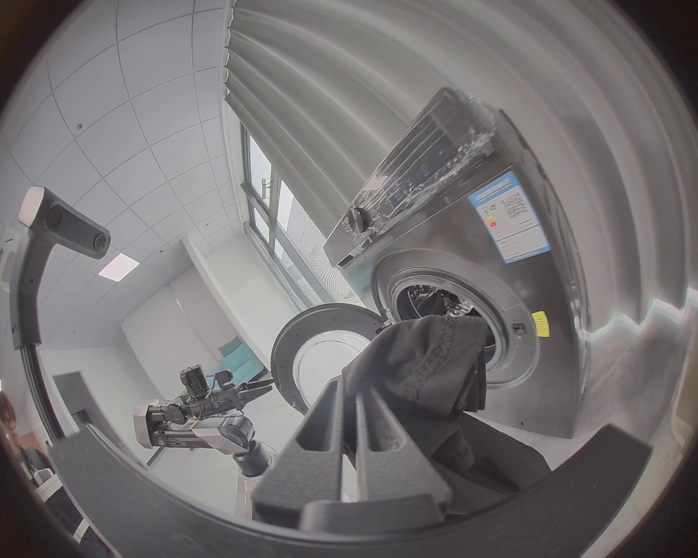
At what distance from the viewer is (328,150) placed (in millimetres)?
875

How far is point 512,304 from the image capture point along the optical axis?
246 millimetres

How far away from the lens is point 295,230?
8.393ft

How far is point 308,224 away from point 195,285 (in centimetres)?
310.3

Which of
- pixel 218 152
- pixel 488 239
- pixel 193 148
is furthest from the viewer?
pixel 218 152

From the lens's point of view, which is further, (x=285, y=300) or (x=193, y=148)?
(x=285, y=300)

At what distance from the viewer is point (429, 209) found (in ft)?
0.878

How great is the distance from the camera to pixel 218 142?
5.561ft

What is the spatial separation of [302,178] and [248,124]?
80.9cm

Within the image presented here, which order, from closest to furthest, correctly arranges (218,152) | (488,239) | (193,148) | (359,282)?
(488,239) < (359,282) < (193,148) < (218,152)

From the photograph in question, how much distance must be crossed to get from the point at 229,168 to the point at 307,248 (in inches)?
65.96

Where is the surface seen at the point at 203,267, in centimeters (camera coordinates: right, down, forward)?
(-248.3, -19.9, 272.7)

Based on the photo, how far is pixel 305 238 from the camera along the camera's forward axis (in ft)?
8.186

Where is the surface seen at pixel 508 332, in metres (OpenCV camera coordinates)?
(0.294, 0.100, 0.278)

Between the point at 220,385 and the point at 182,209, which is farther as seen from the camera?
the point at 182,209

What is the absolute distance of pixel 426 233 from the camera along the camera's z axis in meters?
0.303

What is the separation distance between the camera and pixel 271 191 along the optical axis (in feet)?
7.373

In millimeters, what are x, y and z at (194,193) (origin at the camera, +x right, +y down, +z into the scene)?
(-2208, -1212, 2073)

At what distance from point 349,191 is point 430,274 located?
0.774 m

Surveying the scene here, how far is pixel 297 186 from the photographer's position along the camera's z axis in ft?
4.066

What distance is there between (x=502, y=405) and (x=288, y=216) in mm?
2725

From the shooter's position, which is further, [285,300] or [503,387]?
[285,300]

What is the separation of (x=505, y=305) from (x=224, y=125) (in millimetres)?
2810
